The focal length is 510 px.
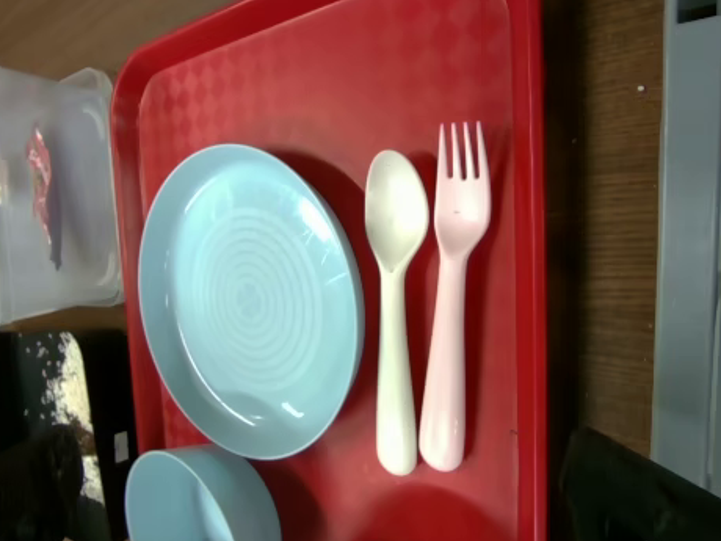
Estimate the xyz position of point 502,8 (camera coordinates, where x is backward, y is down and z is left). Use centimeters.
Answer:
(-21.0, -10.7, -5.7)

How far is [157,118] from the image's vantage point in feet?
1.13

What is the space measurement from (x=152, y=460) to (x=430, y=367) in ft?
0.66

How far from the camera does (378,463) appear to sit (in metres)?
0.27

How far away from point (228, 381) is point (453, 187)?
0.646 ft

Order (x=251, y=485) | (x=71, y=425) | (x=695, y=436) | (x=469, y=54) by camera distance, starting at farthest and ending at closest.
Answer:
1. (x=71, y=425)
2. (x=251, y=485)
3. (x=469, y=54)
4. (x=695, y=436)

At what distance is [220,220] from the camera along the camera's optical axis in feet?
1.03

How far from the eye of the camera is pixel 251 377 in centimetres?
31.5

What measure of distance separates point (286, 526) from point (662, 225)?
0.954 ft

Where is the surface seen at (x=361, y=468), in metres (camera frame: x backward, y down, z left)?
(-0.277, 0.107, 0.000)

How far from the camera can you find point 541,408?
0.21 metres

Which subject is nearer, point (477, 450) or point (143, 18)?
point (477, 450)

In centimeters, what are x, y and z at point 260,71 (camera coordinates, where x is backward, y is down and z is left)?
(-28.6, -11.4, 5.7)

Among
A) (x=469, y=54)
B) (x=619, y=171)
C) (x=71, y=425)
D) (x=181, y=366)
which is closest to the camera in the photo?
(x=619, y=171)

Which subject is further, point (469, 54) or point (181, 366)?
point (181, 366)

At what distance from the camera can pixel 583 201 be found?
0.20 meters

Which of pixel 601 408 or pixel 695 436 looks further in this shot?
pixel 601 408

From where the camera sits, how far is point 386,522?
272 millimetres

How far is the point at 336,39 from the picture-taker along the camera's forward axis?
25.6 centimetres

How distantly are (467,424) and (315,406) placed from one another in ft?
0.28

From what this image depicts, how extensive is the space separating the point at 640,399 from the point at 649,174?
0.08 meters

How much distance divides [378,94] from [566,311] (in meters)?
0.13

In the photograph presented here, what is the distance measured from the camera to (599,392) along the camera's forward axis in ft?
0.69
